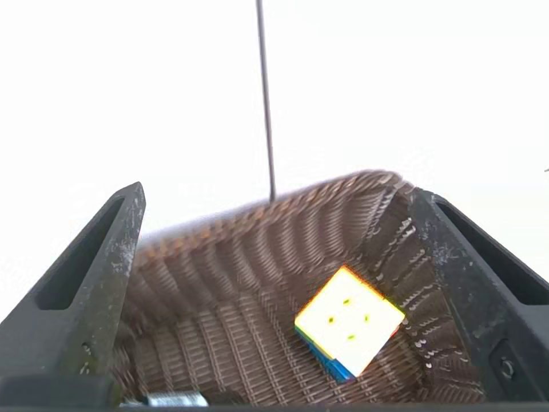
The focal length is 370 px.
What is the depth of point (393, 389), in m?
0.301
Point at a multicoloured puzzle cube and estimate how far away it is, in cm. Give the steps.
Position in the image: (349, 319)
Opposite edges: (312, 298), (377, 352)
Apparent size = sqrt((377 - 312)^2 + (352 - 298)^2) = 85 px
Physical size ≈ 5.9 cm
Depth = focal length * physical size / apparent size = 370 * 5.9 / 85 = 25.7 cm
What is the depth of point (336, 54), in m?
0.195
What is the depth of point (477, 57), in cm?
22.4
